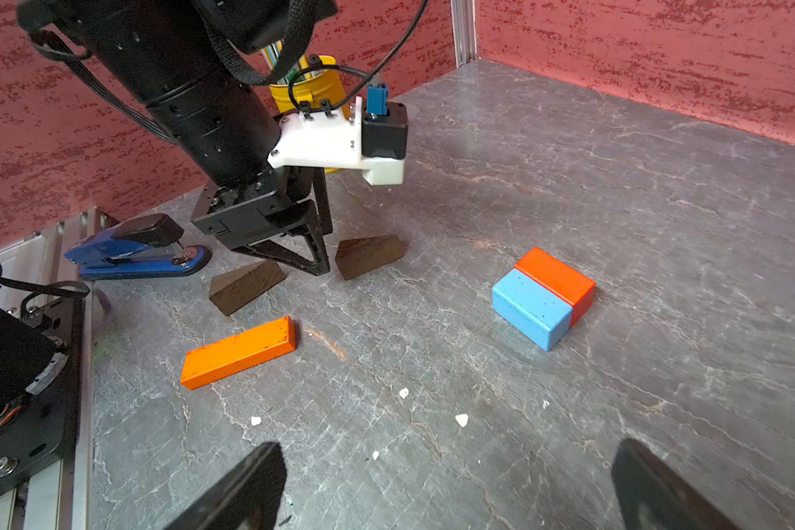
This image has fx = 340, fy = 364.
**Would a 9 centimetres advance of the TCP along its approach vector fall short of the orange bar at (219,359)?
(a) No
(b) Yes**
(b)

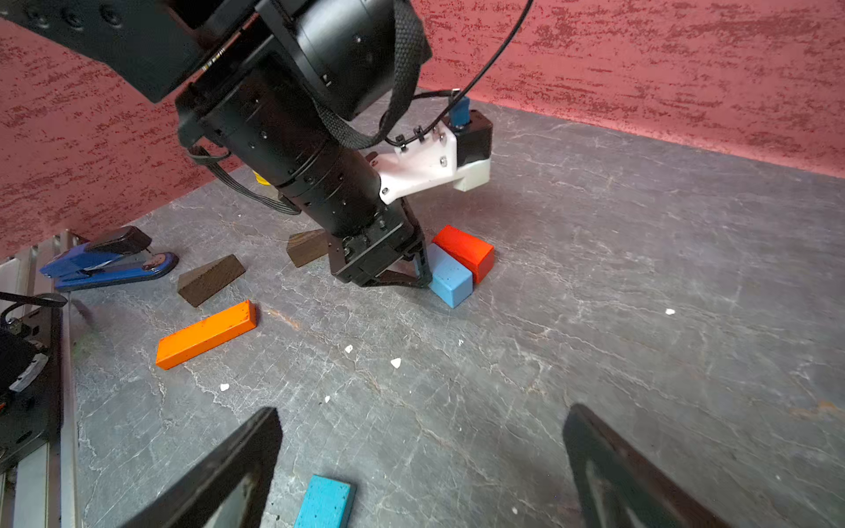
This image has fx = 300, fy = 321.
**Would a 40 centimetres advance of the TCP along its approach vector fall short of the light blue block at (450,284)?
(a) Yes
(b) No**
(b)

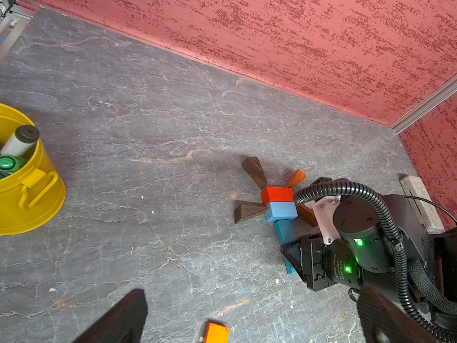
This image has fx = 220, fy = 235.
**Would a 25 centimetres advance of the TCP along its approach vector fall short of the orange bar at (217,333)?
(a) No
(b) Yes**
(a)

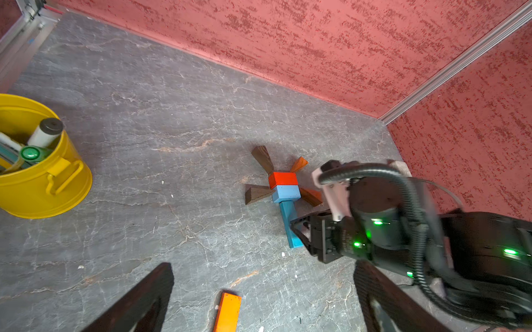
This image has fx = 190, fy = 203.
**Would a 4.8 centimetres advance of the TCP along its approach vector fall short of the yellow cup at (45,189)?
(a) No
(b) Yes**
(b)

